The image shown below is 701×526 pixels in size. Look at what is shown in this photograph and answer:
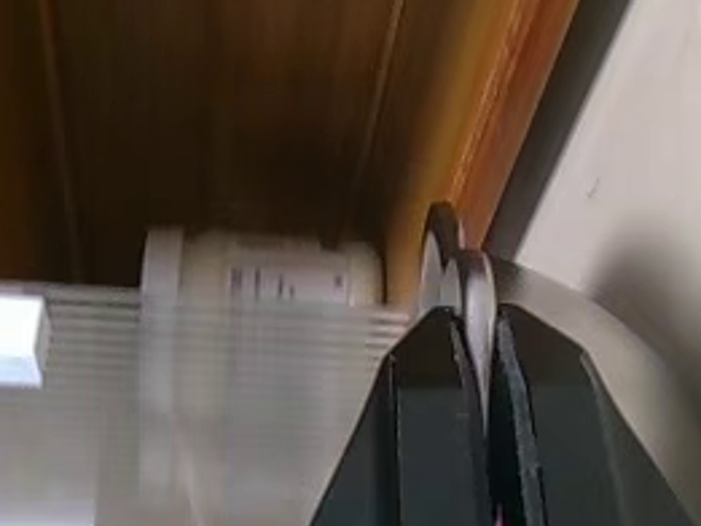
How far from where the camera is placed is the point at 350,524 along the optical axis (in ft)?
0.256

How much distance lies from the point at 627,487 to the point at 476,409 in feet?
0.048

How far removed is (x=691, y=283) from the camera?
0.659 feet

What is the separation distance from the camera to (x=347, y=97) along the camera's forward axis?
0.517 meters

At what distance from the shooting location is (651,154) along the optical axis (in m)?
0.218

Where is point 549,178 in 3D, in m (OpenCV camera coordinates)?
(0.052, -0.022, 0.275)

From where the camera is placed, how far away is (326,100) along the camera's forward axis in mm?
519

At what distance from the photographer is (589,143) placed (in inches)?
9.87

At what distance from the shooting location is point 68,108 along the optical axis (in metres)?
0.524

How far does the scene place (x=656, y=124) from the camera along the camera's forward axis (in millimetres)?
215

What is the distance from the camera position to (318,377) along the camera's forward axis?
349 mm

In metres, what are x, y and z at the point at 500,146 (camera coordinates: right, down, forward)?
(0.039, -0.030, 0.275)

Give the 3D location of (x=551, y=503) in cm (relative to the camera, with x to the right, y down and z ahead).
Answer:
(1.5, 1.8, 7.6)
